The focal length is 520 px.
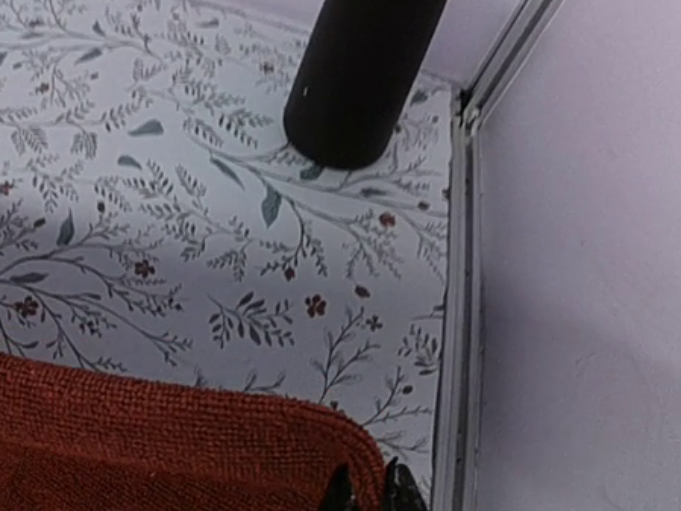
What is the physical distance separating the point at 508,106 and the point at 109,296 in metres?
0.432

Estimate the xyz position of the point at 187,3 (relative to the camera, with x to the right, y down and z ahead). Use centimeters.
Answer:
(-17.4, -27.7, 51.1)

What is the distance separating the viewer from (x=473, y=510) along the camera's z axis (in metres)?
0.341

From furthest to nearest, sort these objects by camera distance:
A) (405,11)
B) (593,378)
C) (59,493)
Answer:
(405,11) → (593,378) → (59,493)

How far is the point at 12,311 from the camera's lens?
307mm

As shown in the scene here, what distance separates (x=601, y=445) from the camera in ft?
0.851

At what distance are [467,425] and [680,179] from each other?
0.230 m

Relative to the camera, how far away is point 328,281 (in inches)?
15.36

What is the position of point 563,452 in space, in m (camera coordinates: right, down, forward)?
(0.139, 0.127, 0.291)

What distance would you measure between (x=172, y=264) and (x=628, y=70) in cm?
36.0

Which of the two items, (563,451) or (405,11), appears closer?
(563,451)

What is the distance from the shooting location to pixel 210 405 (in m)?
0.094

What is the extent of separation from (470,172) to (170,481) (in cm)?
47.0

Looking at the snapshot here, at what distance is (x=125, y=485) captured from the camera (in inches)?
4.41

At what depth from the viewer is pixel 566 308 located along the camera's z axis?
335 mm

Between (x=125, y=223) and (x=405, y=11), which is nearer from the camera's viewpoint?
(x=405, y=11)

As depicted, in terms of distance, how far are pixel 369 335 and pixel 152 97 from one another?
282mm

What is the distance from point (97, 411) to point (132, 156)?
34.8 centimetres

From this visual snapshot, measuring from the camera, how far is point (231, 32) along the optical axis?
503mm

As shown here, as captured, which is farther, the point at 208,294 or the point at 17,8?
the point at 17,8

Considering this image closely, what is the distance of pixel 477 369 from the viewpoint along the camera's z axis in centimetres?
40.3

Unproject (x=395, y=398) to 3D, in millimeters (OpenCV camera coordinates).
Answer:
(38, 101, 357)

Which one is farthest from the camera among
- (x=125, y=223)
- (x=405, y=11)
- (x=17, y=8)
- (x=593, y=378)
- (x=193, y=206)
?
(x=17, y=8)
